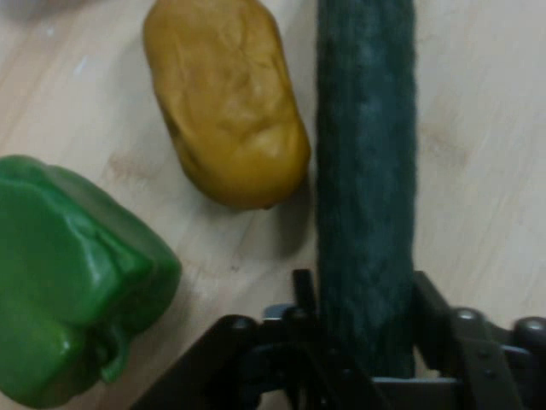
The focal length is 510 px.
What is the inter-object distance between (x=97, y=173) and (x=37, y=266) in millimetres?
76

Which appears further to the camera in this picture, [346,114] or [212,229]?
[212,229]

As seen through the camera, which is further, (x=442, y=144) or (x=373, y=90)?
(x=442, y=144)

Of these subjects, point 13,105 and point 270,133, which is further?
point 13,105

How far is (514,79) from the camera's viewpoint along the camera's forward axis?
22.4 centimetres

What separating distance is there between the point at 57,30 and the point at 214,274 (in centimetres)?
14.1

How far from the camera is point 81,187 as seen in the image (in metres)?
0.20

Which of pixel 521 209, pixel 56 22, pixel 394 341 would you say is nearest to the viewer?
pixel 394 341

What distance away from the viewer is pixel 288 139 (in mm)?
177

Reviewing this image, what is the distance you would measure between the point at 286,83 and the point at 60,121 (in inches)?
4.74

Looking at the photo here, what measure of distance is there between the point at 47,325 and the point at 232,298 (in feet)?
0.25

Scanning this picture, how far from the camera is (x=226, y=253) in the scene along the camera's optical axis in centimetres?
22.3

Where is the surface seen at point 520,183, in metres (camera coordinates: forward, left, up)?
(0.216, -0.102, 0.009)

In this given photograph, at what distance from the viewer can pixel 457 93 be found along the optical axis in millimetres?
225

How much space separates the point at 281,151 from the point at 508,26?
5.02 inches

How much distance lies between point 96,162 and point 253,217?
77 millimetres

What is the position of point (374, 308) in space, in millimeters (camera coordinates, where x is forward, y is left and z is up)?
(175, -34, -35)

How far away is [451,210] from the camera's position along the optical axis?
217mm

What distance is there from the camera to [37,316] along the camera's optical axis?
16.5 centimetres

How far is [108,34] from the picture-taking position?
24.7cm

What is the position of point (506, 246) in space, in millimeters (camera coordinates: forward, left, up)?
(212, -95, -17)

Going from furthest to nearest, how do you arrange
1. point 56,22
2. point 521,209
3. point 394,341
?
point 56,22
point 521,209
point 394,341

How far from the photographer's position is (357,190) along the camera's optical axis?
18.3cm
